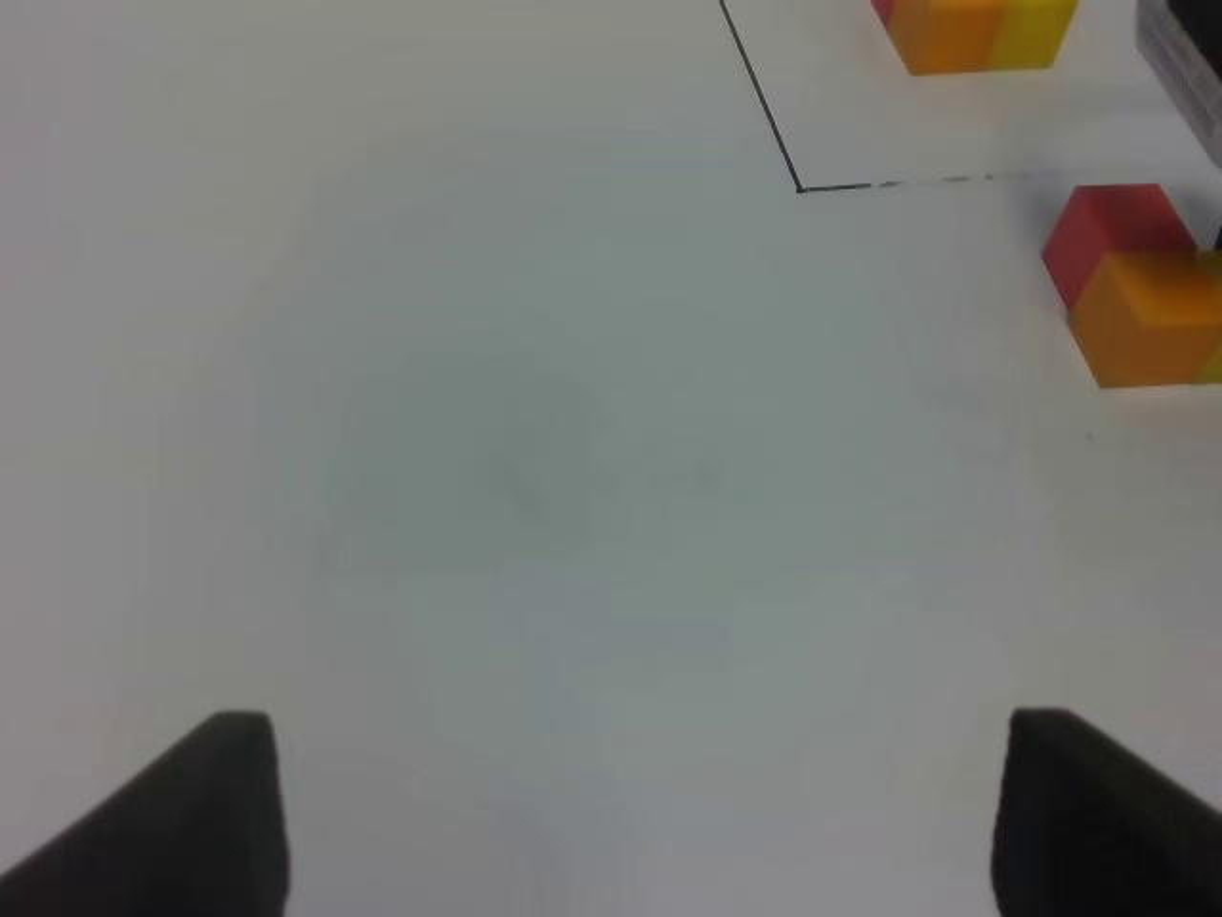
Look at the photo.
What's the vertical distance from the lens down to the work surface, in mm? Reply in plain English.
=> It's 353 millimeters up.
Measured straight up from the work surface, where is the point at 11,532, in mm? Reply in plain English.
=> Its height is 0 millimeters.
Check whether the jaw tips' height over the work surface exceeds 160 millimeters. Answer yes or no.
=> yes
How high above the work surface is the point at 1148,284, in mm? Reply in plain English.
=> It's 39 millimeters up.
